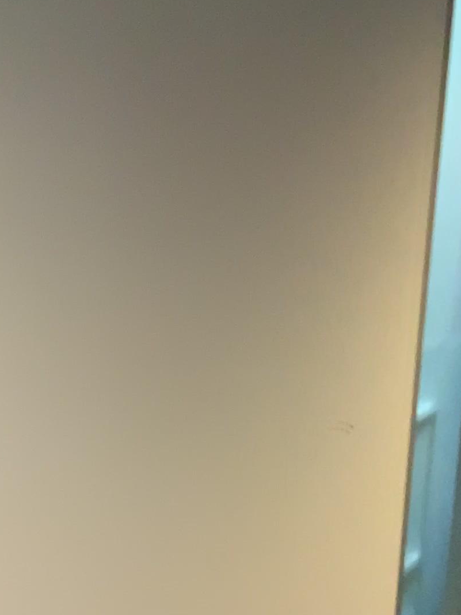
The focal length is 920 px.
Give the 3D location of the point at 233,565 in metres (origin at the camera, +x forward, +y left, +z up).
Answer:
(1.27, 0.00, -0.35)

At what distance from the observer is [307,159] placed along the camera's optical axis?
125 cm

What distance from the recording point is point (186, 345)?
1100mm

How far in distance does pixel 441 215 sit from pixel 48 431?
127cm

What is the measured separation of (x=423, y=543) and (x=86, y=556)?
1315mm

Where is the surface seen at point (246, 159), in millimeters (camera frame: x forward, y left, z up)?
(1136, -19, 182)

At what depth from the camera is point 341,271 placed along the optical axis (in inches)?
54.5

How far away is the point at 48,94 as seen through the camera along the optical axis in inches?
33.9

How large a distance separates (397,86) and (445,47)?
0.19m

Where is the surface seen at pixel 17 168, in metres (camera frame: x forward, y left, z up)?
(0.85, 0.20, 0.13)

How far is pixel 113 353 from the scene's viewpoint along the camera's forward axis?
1000mm

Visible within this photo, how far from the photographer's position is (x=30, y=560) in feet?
3.10

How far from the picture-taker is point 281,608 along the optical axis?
139cm

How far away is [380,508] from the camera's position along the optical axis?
1.63 m

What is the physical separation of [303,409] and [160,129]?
518mm

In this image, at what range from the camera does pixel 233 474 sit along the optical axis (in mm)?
1224
